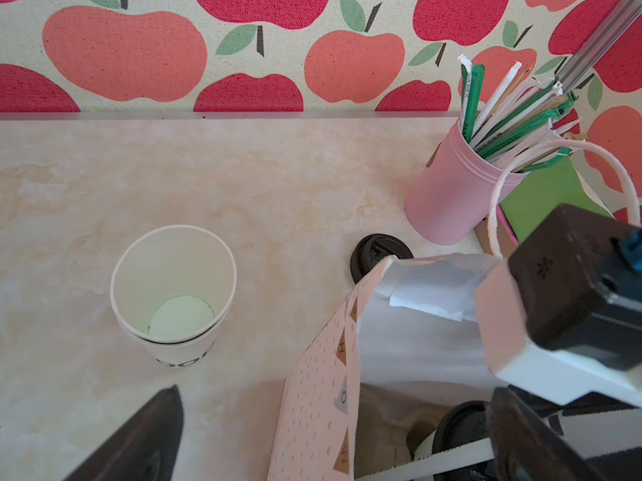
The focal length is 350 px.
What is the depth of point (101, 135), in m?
0.47
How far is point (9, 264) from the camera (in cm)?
35.5
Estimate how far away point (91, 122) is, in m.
0.48
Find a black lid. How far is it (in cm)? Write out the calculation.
Position in the image: (378, 245)
Endpoints: (350, 264), (401, 241)
Span in the image = √((401 − 350)² + (264 − 241)²) = 56 px
Physical span ≈ 7.6 cm
Distance from the camera = focal length × physical span ÷ span in the image = 350 × 7.6 ÷ 56 = 47.5 cm
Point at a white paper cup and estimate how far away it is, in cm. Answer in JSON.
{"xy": [174, 269], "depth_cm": 32.6}
